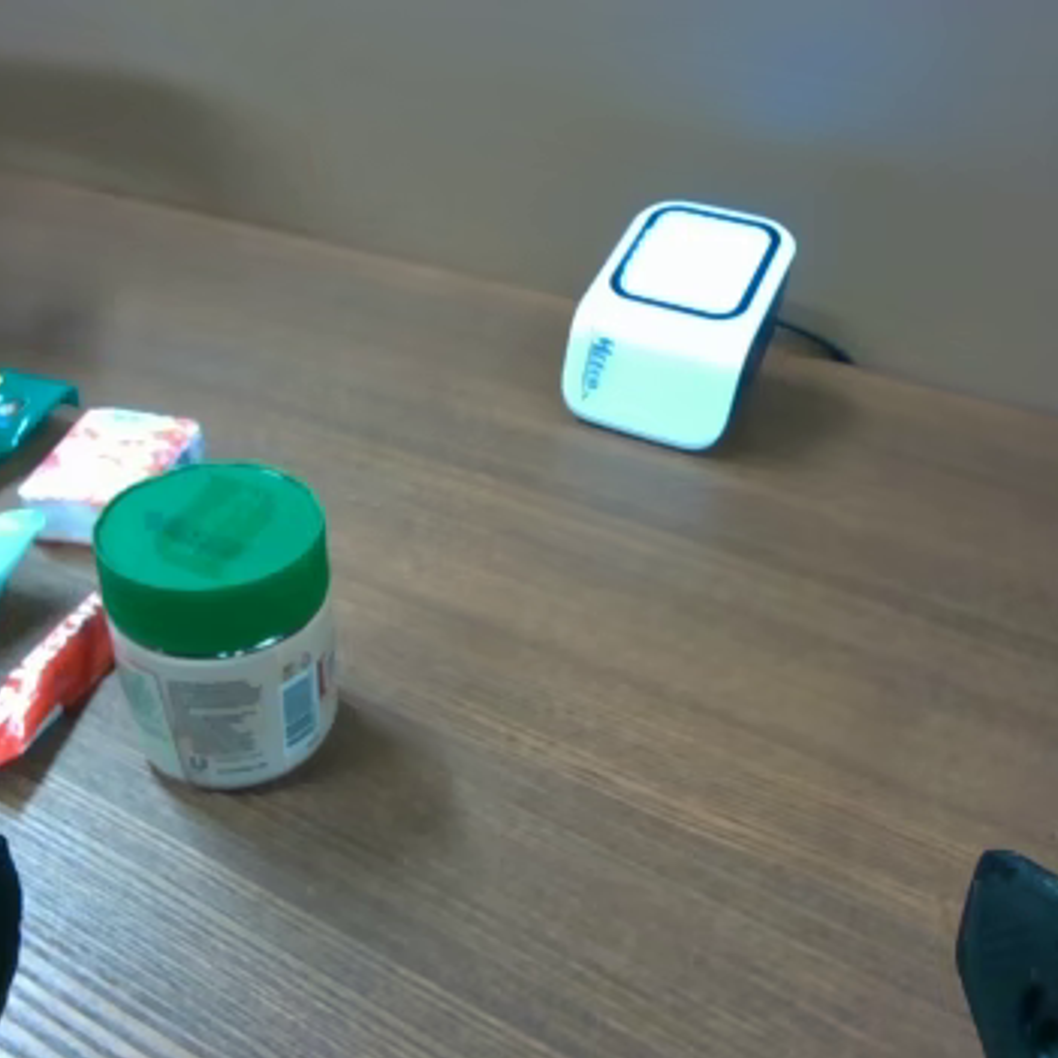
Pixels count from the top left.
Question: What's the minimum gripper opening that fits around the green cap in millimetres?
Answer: 60

